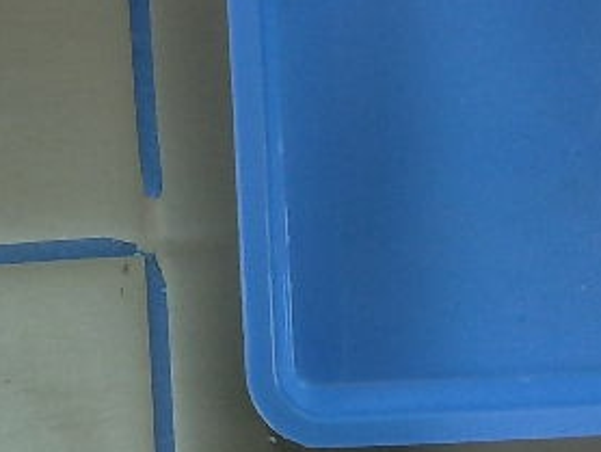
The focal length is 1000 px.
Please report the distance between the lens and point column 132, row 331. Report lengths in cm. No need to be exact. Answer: about 50cm
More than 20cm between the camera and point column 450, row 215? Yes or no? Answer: yes
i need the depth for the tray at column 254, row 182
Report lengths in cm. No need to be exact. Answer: about 47cm
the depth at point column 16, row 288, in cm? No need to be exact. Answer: about 49cm
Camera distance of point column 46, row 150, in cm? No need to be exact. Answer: about 49cm
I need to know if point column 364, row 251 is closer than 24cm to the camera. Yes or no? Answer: no
